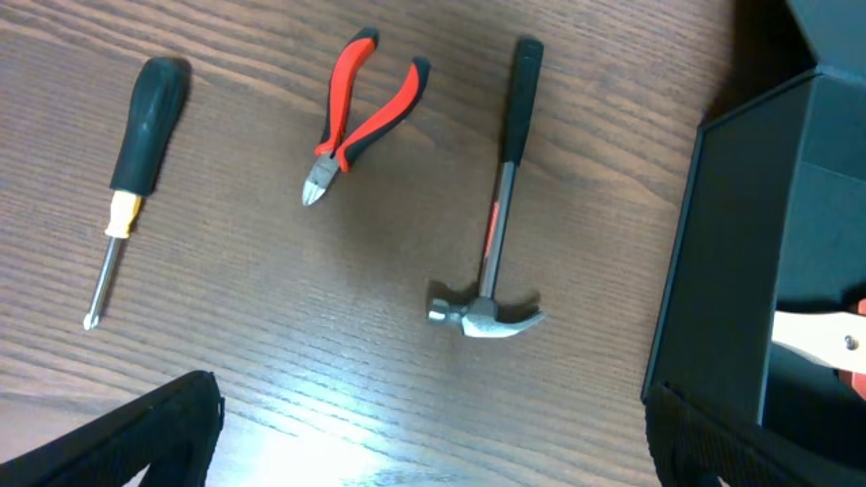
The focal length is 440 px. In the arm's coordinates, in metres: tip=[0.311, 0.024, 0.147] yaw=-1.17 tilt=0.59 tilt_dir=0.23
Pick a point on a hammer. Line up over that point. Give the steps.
Hammer: pixel (474, 317)
Spot straight below the gripper: (400, 337)
Gap right in the image: about 0.040 m
Gap up in the image: about 0.012 m
Image right, in the arm's axes = (cos(yaw), sin(yaw)) = (cos(-1.17), sin(-1.17)) = (0.390, -0.921)
Image up, in the arm's axes = (-sin(yaw), cos(yaw)) = (0.921, 0.390)
Move = gap right * image right + gap up * image up = 0.040 * (0.390, -0.921) + 0.012 * (0.921, 0.390) = (0.027, -0.032) m
Goal = tip + move = (0.311, 0.024) + (0.027, -0.032) = (0.338, -0.008) m
Distance to move = sqrt(0.027^2 + (-0.032)^2) = 0.042 m
Already lined up (within 0.02 m)? 0.042 >= 0.02, so no
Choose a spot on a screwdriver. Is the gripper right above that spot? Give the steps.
Screwdriver: pixel (160, 89)
Spot straight below the gripper: (400, 337)
Gap right in the image: about -0.132 m
Gap up in the image: about 0.131 m
Image right, in the arm's axes = (cos(yaw), sin(yaw)) = (cos(-1.17), sin(-1.17)) = (0.390, -0.921)
Image up, in the arm's axes = (-sin(yaw), cos(yaw)) = (0.921, 0.390)
Move = gap right * image right + gap up * image up = -0.132 * (0.390, -0.921) + 0.131 * (0.921, 0.390) = (0.069, 0.173) m
Goal = tip + move = (0.311, 0.024) + (0.069, 0.173) = (0.380, 0.197) m
Distance to move = sqrt(0.069^2 + 0.173^2) = 0.186 m
Lined up (within 0.02 m)? 0.186 >= 0.02, so no
